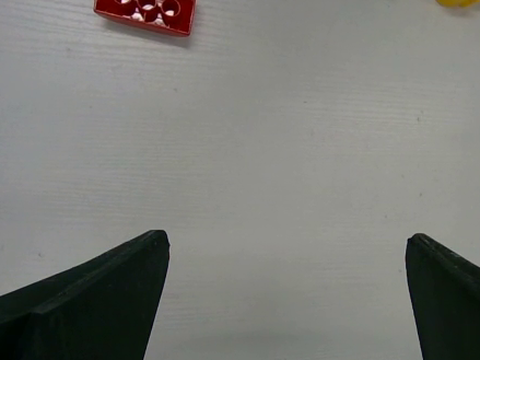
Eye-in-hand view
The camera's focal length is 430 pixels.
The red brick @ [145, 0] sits 232 mm from the gripper's fingertips.
